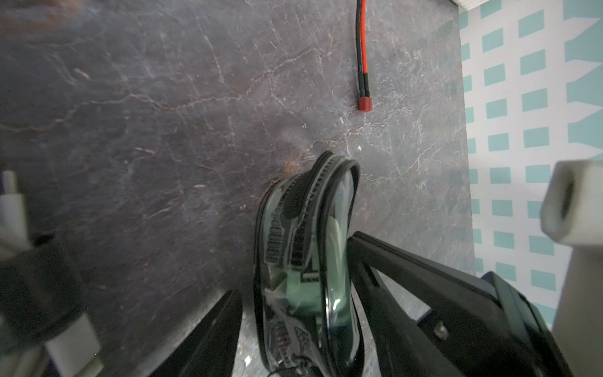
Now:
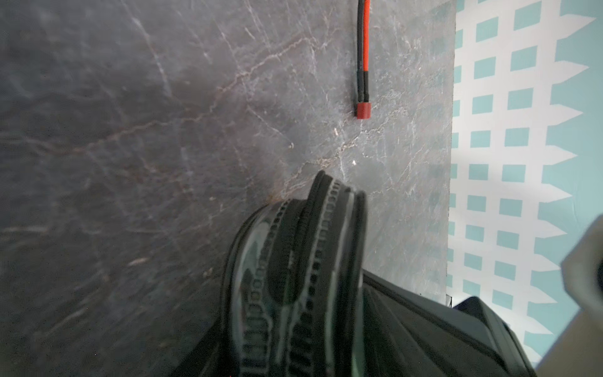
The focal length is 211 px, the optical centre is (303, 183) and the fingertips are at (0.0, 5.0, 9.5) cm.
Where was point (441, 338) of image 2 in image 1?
[433, 276]
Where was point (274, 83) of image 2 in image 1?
[291, 79]
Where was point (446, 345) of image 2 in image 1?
[438, 281]
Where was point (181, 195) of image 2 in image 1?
[227, 147]
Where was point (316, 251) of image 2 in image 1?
[313, 189]
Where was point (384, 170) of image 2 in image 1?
[390, 159]
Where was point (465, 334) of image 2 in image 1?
[461, 281]
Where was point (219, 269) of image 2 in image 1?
[250, 207]
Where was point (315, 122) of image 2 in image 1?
[323, 110]
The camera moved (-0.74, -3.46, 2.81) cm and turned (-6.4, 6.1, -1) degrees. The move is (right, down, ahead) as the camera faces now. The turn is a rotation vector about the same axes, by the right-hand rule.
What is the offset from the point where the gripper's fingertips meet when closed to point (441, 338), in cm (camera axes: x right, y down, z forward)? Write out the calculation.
Same point in image 1: (433, 276)
Lens distortion: small
With the camera's turn undone = (433, 276) rotated by (6.4, -6.1, 1) degrees = (398, 247)
Shift in y = 247 − 338 = -91 px
Pixels from centre = 247 − 183 = 64 px
Depth = (focal length × move down − pixels from centre × move ahead) / shift = (211 × (-3.46) − 64 × 2.81) / (-91) = (-730.06 − 179.84) / (-91) = -909.9 / (-91) = 10.0 cm
Right of the camera ≈ 6.5 cm
Down from the camera ≈ 6.9 cm
Offset = (right, down, depth) − fingertips = (6.5, 6.9, 10.0) − (0.0, 5.0, 9.5) = (6.5, 1.9, 0.5) cm
Between the fingers? no
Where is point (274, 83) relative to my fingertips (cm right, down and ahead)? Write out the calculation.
Same point in image 1: (291, 79)
Lens distortion: small, but non-square pixels can throw off triangulation
Estimated depth ≈ 10.2 cm
Right of the camera ≈ -1.4 cm
Down from the camera ≈ -4.5 cm
Offset = (right, down, depth) − fingertips = (-1.4, -4.5, 10.2) − (0.0, 5.0, 9.5) = (-1.4, -9.5, 0.7) cm
Between the fingers? no
